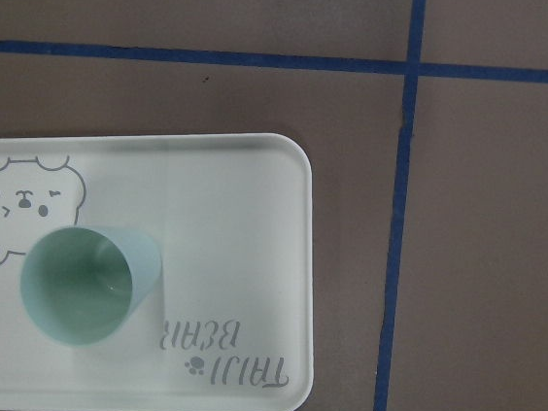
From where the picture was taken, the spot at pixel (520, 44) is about 33.5 centimetres away.
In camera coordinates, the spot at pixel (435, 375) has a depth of 35.3 centimetres.
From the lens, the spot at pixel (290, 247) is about 35.4 centimetres away.
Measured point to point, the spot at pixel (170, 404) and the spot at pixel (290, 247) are 16.1 centimetres apart.
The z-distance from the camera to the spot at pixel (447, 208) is 34.5 centimetres.
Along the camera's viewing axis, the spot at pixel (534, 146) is 33.8 centimetres out.
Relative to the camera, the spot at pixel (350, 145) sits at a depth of 34.8 centimetres.
